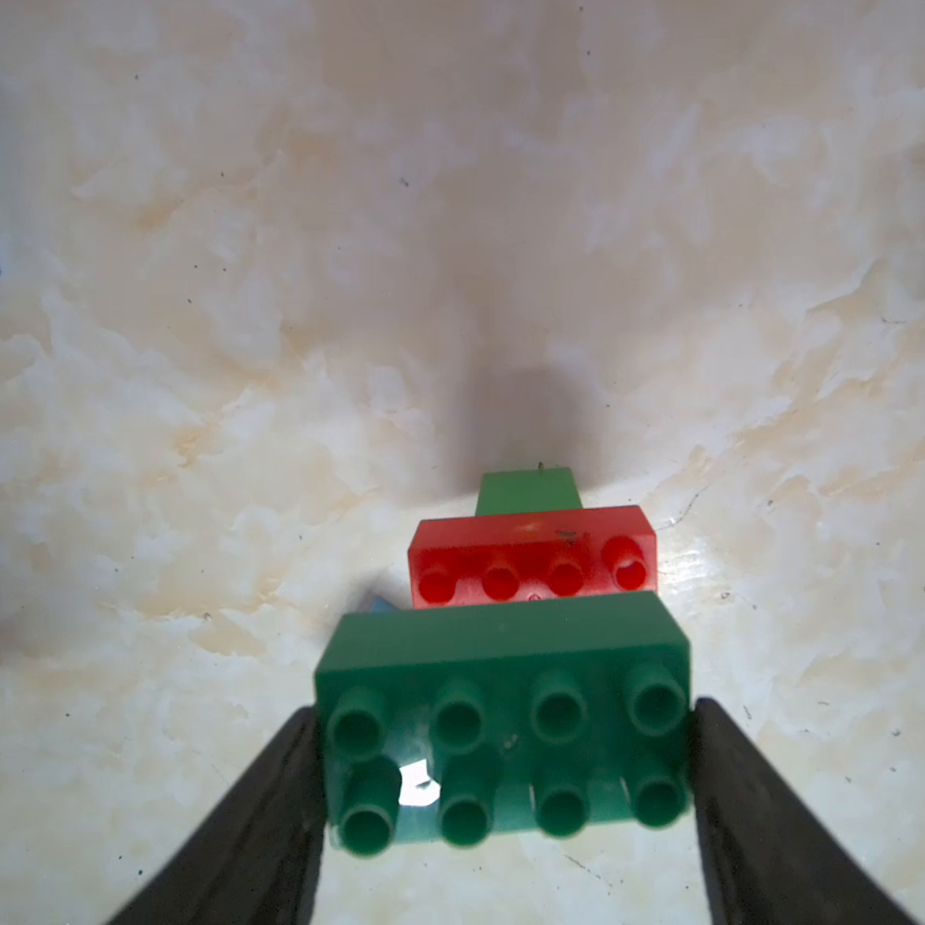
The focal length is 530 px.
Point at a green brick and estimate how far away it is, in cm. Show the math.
Position in the image: (537, 699)
Endpoints: (323, 738), (688, 704)
Apparent span = √((688 - 323)² + (738 - 704)²) = 367 px
Physical span ≈ 5.6 cm
Depth = focal length · physical span / apparent span = 530 · 5.6 / 367 = 8.1 cm
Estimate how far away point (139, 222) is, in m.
0.18
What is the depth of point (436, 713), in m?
0.08
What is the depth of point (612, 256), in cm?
17.6
